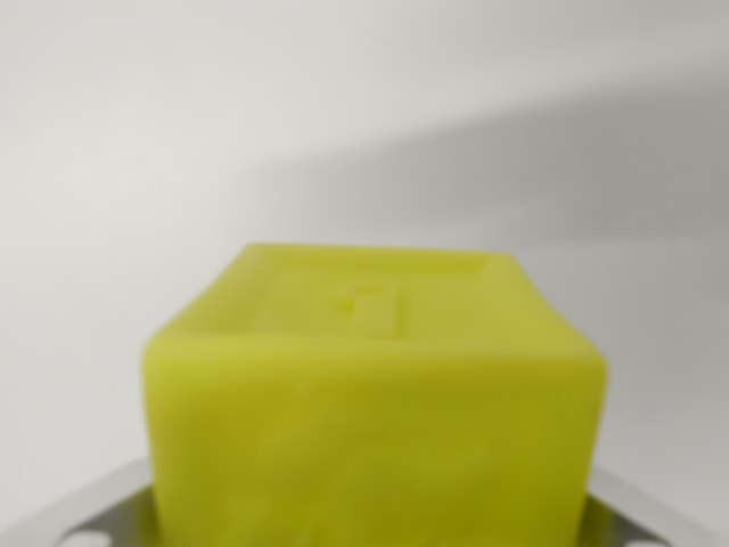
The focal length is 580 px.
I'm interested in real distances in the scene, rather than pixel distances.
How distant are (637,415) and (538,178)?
0.126 m

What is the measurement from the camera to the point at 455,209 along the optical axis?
250 millimetres

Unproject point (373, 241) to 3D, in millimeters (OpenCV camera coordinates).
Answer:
(0, -15, 255)

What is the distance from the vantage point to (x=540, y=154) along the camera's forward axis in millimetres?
243

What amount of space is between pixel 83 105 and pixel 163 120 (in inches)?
1.29

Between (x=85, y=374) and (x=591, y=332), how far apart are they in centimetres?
23.8

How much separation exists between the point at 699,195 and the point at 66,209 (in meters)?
0.272

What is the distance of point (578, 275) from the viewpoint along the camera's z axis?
25.8cm

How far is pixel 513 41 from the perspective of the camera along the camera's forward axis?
0.230 meters

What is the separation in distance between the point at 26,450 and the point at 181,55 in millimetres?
207

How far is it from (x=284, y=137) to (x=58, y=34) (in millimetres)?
97

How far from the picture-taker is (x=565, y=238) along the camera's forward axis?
253 millimetres

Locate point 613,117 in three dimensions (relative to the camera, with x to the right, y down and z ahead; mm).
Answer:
(98, -64, 238)

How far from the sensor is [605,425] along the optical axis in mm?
280

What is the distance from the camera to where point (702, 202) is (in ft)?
0.813

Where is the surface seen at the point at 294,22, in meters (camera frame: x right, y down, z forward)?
(-0.031, -0.100, 0.229)

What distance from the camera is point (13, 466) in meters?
0.291

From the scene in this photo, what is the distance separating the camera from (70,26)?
0.757 ft
